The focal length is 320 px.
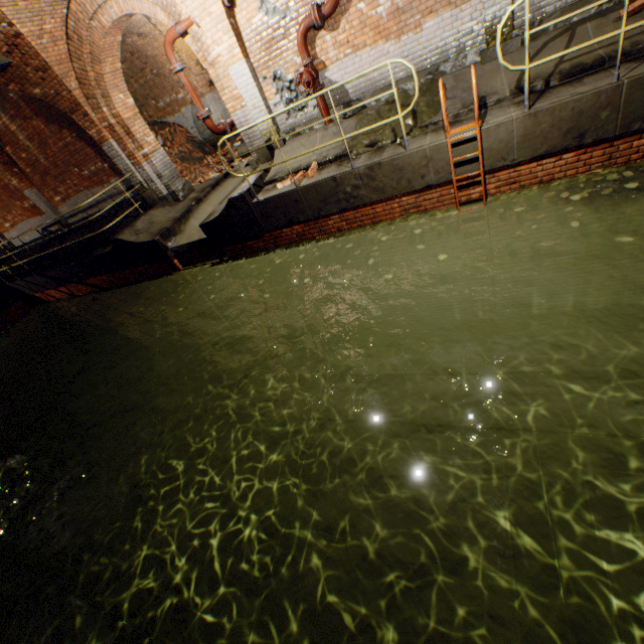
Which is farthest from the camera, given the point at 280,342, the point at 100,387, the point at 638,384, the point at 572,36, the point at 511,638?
the point at 100,387

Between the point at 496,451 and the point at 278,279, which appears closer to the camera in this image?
the point at 496,451

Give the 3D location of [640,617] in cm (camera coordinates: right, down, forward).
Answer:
(441, 409, 446)

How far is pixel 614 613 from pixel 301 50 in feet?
35.6

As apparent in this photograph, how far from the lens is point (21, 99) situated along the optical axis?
30.5 feet

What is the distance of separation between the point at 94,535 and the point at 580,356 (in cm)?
1325

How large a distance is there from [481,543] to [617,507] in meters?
2.27

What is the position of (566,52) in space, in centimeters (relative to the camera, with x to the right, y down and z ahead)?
(319, -352, 421)

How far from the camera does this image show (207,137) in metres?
14.0

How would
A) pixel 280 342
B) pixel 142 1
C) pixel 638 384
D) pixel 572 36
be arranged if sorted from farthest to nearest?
1. pixel 280 342
2. pixel 142 1
3. pixel 638 384
4. pixel 572 36

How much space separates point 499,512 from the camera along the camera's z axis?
586cm

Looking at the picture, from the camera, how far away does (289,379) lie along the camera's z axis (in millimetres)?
9836

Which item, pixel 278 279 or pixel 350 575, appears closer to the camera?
pixel 350 575

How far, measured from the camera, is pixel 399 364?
8422 millimetres

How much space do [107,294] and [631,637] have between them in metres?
14.8

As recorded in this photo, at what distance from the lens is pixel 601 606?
15.1 feet

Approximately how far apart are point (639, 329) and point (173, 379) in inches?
531

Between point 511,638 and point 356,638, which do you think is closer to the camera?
point 511,638

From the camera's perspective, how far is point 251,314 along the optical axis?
410 inches

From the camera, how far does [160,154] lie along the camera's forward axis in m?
9.94

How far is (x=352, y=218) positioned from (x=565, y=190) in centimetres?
368

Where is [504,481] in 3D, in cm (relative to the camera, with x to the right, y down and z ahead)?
(348, 304, 613)

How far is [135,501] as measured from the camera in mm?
9242
